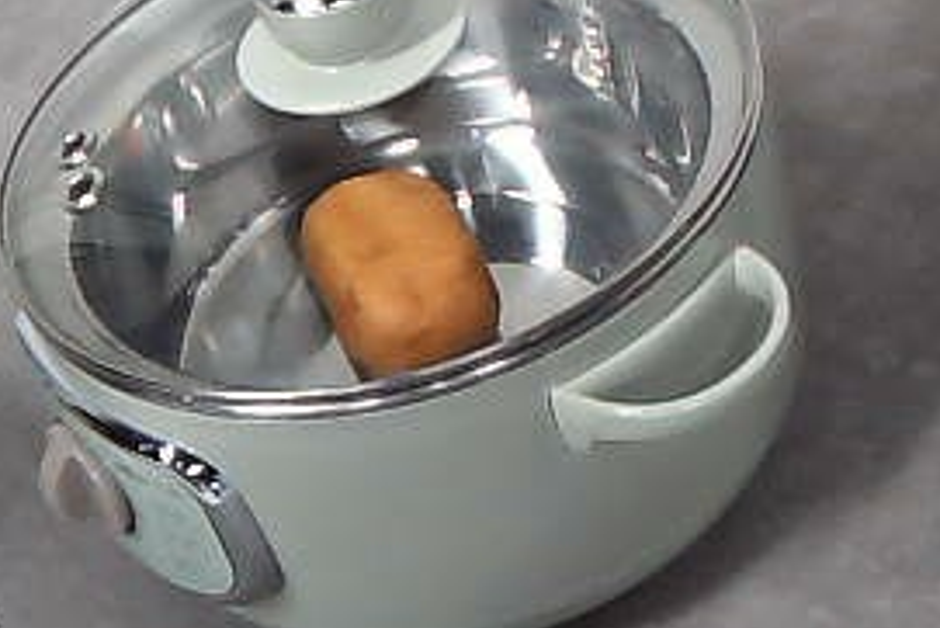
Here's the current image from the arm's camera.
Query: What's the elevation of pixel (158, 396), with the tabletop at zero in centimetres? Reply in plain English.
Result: Its height is 12.7 cm.
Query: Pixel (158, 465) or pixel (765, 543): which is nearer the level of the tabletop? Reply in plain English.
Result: It's pixel (765, 543).
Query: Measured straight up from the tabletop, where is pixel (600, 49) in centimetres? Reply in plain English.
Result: Its height is 10.1 cm.
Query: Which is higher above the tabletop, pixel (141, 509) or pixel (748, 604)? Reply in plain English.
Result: Pixel (141, 509) is higher.
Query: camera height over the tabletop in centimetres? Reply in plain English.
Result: It's 42.3 cm up.
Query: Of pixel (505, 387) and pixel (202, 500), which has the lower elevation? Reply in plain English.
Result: It's pixel (202, 500).
